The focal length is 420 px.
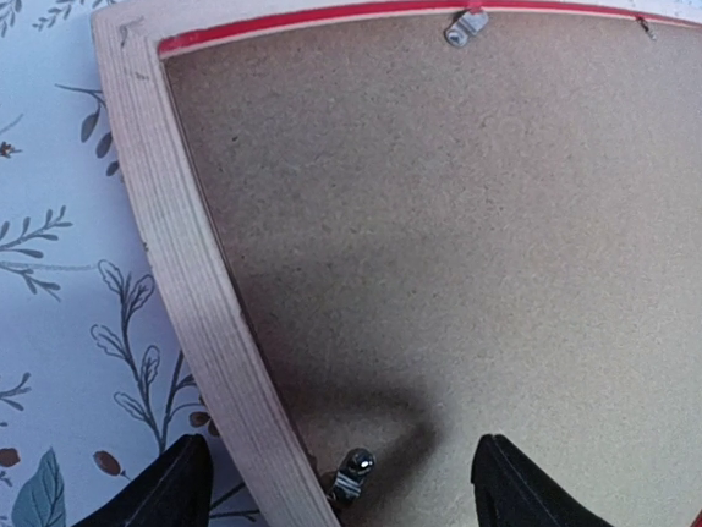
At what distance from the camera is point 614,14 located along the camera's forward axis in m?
0.16

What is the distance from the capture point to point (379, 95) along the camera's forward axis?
11.5 cm

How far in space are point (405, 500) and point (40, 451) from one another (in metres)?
0.10

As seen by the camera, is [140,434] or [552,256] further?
[552,256]

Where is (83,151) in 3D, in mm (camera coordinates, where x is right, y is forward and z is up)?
(-71, 92, 29)

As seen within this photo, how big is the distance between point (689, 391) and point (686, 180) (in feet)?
0.37

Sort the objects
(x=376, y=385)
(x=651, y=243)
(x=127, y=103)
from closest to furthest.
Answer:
(x=127, y=103) → (x=376, y=385) → (x=651, y=243)

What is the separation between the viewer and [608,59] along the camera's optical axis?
15.7 cm

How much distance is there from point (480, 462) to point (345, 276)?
60 mm

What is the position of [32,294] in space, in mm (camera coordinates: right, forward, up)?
(-81, 85, -9)

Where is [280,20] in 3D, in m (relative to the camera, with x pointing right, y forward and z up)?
(-0.020, 0.103, 0.068)

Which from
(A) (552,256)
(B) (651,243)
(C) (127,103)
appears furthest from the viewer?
(B) (651,243)

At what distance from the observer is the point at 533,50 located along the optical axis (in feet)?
0.46

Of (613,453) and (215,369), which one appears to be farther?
(613,453)

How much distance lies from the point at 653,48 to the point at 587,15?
7.3 cm

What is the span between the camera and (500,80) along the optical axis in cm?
13.1

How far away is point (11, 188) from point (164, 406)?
0.234 ft

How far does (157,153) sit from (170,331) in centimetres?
4.4

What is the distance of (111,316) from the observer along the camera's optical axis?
0.09m

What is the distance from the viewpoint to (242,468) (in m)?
0.08

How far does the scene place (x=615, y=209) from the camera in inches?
5.73

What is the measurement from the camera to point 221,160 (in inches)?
3.98

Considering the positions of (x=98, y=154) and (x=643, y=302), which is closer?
(x=98, y=154)
